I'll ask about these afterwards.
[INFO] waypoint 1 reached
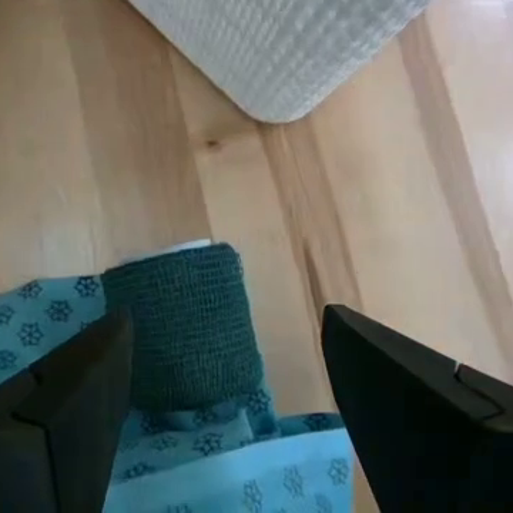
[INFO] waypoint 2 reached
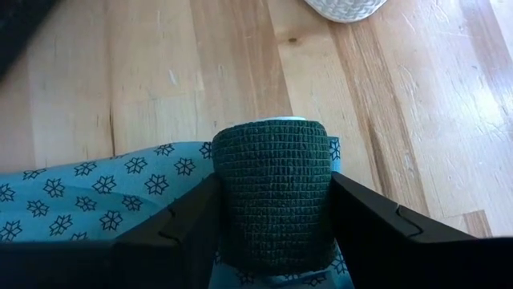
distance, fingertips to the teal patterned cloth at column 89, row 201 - 3.4 in
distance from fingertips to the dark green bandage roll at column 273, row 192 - 0.7 in
